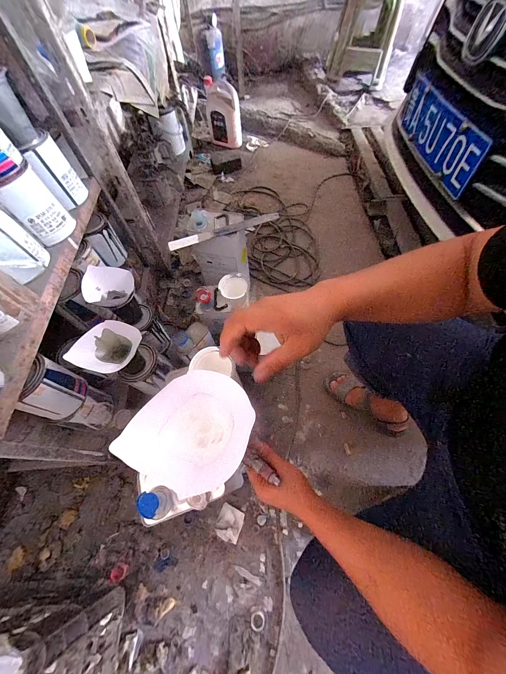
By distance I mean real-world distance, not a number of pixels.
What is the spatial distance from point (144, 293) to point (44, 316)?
0.510 m

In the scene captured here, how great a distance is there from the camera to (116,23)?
73.8 centimetres

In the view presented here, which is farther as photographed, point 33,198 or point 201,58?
point 201,58

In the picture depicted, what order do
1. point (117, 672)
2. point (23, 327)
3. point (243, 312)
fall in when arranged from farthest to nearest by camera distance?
point (117, 672) > point (23, 327) > point (243, 312)

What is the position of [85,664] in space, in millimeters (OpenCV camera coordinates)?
(-313, 613, 464)

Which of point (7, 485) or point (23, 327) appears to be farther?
point (7, 485)

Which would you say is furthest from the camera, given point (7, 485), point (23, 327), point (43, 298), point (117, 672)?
point (7, 485)

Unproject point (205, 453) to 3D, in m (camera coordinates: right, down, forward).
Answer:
(-0.051, 0.126, 0.268)

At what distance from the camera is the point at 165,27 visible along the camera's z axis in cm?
111.3

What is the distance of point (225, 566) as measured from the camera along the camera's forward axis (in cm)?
61.3

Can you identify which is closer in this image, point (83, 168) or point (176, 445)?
point (176, 445)

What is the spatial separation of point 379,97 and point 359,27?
17.07 inches

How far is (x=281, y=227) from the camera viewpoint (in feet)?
3.846

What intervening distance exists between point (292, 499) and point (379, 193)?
148.9 centimetres

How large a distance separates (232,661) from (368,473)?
0.504 meters

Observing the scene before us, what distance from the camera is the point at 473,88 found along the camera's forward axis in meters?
0.587

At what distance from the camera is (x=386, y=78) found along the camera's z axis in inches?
74.60

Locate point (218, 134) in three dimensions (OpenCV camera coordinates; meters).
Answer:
(-0.220, -1.280, 1.569)

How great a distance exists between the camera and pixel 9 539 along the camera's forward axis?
66.6 centimetres

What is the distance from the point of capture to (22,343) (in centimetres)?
42.1

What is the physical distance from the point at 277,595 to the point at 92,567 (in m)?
0.463

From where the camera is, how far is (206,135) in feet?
5.457

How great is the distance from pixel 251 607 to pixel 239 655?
0.078 m
